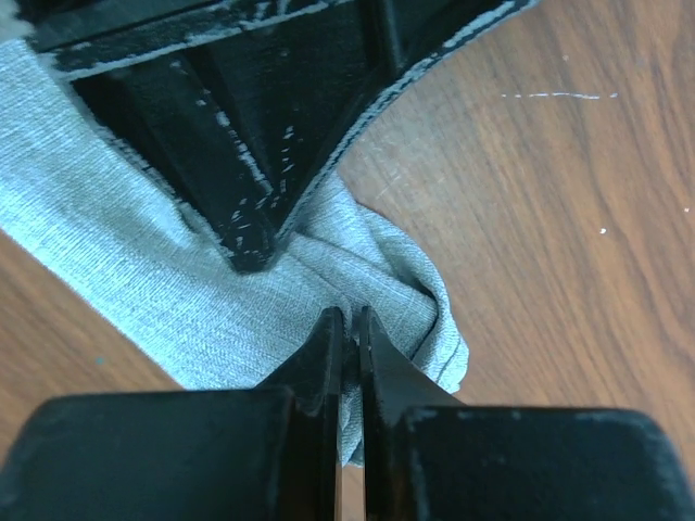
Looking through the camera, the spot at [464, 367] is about 0.175 m away.
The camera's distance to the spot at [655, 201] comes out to 0.173 m.
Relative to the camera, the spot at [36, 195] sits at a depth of 0.120 m.
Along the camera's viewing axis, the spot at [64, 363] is 0.163 m out.
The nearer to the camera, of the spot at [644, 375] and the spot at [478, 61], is the spot at [478, 61].
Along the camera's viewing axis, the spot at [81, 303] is 0.156 m out.
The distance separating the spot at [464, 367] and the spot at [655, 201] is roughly 0.104 m.
